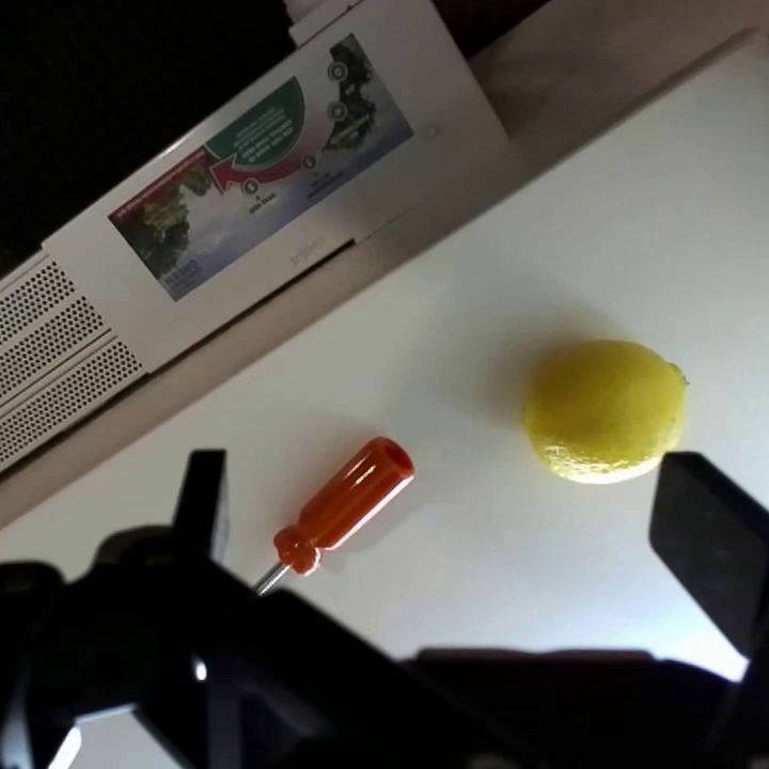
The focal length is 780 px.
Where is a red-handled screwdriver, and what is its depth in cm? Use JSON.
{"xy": [358, 491], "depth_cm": 39.6}
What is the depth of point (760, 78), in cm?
35.3
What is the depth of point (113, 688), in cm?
11.4
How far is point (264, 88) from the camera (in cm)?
51.2
